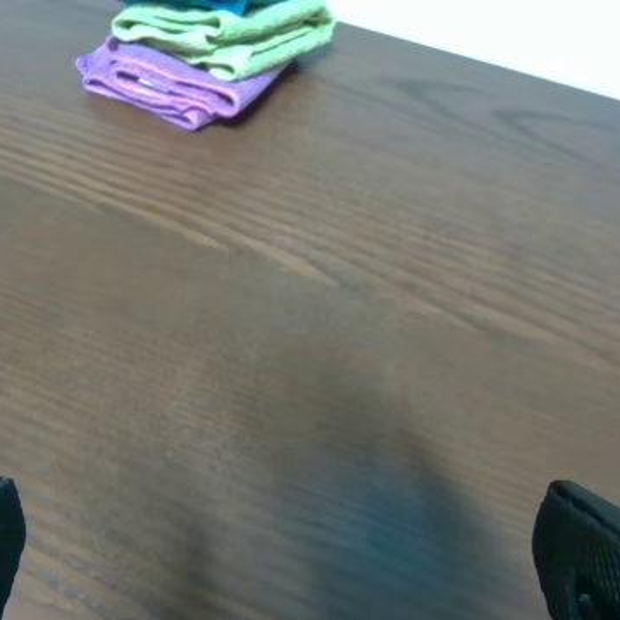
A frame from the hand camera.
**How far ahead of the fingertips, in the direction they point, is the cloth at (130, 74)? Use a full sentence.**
The gripper's remaining advance to be level with the cloth at (130, 74) is 335 mm.

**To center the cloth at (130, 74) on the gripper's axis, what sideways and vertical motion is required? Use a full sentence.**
The alignment correction needed for the cloth at (130, 74) in the end effector's frame is 97 mm left and 50 mm up.

